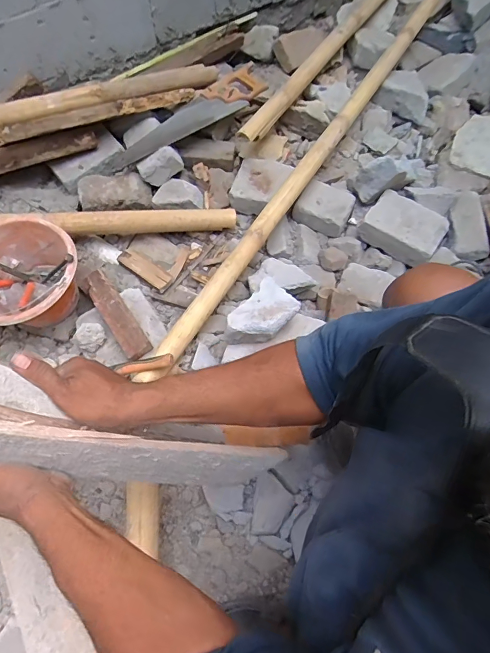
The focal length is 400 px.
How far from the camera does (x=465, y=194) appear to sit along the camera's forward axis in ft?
3.583

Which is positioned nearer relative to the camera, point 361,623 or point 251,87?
point 361,623

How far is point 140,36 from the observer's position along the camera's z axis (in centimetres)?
116.8

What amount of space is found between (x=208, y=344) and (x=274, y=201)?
1.297 feet

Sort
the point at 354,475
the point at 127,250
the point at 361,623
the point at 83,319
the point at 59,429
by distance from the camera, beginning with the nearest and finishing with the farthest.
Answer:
the point at 361,623 → the point at 354,475 → the point at 59,429 → the point at 83,319 → the point at 127,250

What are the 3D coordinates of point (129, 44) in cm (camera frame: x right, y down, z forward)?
(-33.8, -82.4, 116.2)

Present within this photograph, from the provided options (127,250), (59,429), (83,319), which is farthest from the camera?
(127,250)

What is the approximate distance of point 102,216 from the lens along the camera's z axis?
3.328 feet

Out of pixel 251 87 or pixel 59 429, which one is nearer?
pixel 59 429

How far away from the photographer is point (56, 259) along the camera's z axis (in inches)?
39.16

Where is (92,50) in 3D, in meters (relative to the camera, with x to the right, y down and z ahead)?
(-0.430, -0.781, 1.124)

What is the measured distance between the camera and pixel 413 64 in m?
1.325

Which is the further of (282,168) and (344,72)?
(344,72)

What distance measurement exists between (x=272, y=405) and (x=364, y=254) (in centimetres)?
75.7

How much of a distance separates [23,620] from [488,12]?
6.733 feet

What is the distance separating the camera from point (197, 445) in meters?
0.493

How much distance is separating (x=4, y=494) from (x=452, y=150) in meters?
1.311

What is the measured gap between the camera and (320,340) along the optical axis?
452 millimetres

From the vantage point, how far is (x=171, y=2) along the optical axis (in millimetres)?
1146

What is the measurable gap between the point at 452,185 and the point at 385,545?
1117 mm

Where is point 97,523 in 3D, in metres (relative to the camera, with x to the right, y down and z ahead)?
(-0.157, 0.211, 0.425)

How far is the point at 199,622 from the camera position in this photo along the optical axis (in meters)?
0.352

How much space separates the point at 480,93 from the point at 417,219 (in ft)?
2.124
